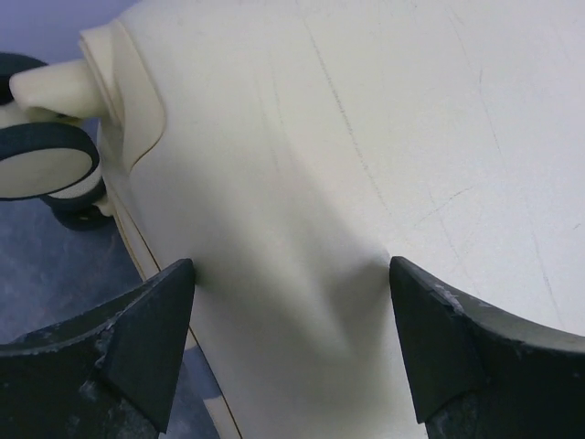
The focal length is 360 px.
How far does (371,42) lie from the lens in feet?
0.54

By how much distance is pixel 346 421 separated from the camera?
0.465 feet

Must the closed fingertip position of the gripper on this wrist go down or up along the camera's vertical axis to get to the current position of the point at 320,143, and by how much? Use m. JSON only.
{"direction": "up", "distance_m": 0.050}

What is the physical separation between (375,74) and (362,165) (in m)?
0.04

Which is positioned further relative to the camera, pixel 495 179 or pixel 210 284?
pixel 495 179

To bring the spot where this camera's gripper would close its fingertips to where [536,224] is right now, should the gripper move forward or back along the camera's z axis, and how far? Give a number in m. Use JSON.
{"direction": "forward", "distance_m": 0.028}

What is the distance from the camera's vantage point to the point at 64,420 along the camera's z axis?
0.217 feet

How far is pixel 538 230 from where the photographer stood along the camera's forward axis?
177mm

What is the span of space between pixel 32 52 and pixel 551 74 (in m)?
0.39

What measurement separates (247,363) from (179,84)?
117 millimetres

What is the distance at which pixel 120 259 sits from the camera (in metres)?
0.32

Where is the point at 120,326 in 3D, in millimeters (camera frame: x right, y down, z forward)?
(-42, 26, 84)

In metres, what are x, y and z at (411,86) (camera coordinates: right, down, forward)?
(0.053, -0.062, 0.167)

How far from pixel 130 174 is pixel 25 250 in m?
0.21

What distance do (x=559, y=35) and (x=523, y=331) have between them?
0.21m

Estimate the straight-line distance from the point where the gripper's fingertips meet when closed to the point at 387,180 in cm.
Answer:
5.4

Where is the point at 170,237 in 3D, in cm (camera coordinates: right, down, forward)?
(-5.5, 0.8, 15.4)

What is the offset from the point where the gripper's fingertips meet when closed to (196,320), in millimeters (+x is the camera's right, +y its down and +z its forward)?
(-43, 26, 10)

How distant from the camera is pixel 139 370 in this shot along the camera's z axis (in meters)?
0.09

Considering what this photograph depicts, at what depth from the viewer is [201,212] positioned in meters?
0.14

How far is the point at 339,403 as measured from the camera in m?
0.14

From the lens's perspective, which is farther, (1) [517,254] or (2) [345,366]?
(1) [517,254]

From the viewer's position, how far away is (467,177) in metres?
0.17

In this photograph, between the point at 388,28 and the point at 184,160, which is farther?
the point at 388,28
